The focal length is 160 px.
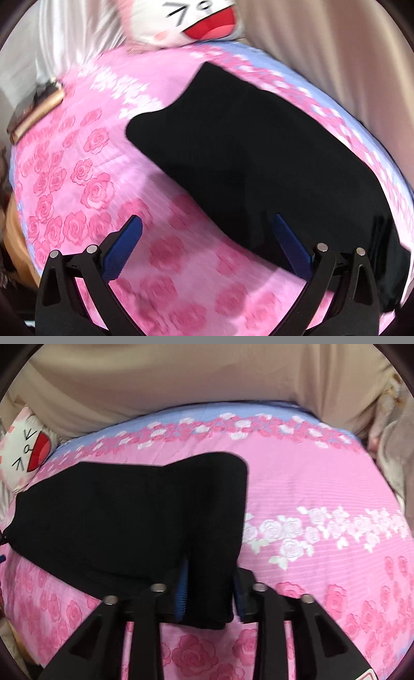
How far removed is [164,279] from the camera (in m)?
0.11

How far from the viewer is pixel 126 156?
0.525ft

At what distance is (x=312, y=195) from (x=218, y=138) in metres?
0.12

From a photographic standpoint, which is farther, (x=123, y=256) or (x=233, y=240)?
(x=233, y=240)

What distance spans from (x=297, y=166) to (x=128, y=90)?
0.28 metres

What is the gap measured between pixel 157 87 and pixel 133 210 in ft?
0.66

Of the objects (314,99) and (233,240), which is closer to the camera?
(233,240)

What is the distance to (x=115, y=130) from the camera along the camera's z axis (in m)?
0.17

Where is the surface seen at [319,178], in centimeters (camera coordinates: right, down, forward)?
(13.6, 1.2, 15.4)

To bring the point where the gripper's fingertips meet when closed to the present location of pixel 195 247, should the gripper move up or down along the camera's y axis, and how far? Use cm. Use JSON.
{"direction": "down", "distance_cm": 3.5}

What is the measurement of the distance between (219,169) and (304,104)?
0.943 feet

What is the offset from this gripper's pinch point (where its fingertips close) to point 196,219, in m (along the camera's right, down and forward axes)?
(-0.009, 0.013, 0.010)

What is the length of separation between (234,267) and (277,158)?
11.8 centimetres

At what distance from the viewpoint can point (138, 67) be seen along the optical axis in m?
0.27

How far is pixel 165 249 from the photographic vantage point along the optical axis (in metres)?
0.12

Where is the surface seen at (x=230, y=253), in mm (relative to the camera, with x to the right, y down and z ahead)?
(23, 78, 128)

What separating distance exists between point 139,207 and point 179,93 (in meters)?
0.18

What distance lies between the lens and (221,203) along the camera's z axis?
142 millimetres

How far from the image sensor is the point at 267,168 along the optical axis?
15.5 centimetres

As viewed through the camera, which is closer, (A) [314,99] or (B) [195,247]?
(B) [195,247]

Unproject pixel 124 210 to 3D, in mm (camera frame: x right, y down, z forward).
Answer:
(-76, 40, 132)

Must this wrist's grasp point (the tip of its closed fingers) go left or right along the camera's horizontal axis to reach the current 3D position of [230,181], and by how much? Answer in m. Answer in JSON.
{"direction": "right", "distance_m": 0.023}

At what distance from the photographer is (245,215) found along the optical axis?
0.443ft

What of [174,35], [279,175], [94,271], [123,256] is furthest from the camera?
[174,35]

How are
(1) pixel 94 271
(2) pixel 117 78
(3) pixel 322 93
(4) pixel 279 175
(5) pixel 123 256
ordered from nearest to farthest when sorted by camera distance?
(1) pixel 94 271
(5) pixel 123 256
(4) pixel 279 175
(2) pixel 117 78
(3) pixel 322 93

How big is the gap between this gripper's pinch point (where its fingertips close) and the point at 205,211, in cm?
1.6

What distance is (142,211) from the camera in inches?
5.32
